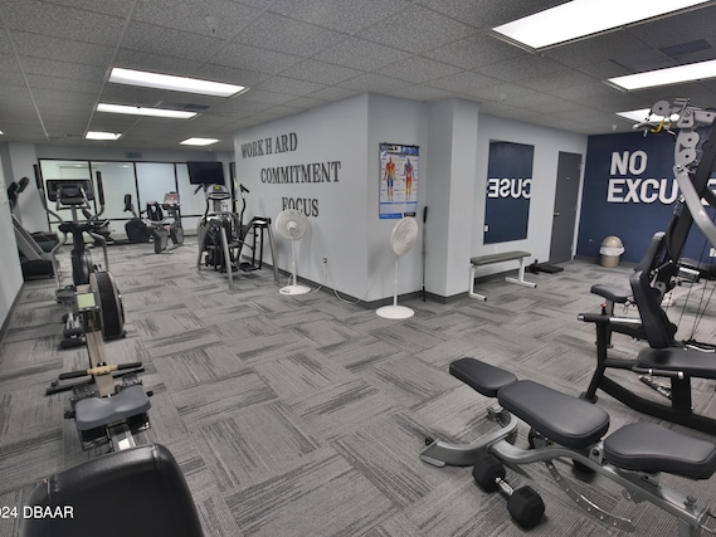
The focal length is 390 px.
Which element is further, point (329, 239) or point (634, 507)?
point (329, 239)

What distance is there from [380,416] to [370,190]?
105 inches

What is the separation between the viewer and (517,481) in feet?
6.53

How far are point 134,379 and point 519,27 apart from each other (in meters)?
3.48

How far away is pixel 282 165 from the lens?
6.08m

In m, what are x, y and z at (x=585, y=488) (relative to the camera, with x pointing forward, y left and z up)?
(1.93, -1.15, -1.11)

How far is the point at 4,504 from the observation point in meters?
1.92

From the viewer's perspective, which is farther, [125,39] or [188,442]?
[125,39]

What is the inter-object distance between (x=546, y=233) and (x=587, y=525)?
6028 millimetres

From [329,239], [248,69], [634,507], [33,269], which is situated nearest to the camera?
[634,507]

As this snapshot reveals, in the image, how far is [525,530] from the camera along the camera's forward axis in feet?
5.60

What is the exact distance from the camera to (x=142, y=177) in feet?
35.8

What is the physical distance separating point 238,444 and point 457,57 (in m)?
3.16

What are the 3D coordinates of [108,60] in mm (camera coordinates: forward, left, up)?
(3283, 2024, 1693)

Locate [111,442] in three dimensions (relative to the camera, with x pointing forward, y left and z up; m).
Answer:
(2.07, 1.26, -0.89)

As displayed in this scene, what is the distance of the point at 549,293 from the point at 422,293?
1.90 m

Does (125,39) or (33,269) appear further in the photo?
(33,269)

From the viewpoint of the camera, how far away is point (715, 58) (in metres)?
2.93

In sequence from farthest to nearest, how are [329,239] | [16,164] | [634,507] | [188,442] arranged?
[16,164] > [329,239] > [188,442] > [634,507]

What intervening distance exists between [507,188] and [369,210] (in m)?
2.73

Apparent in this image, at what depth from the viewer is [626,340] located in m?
3.84

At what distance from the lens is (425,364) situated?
10.8ft

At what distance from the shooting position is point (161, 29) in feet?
8.77
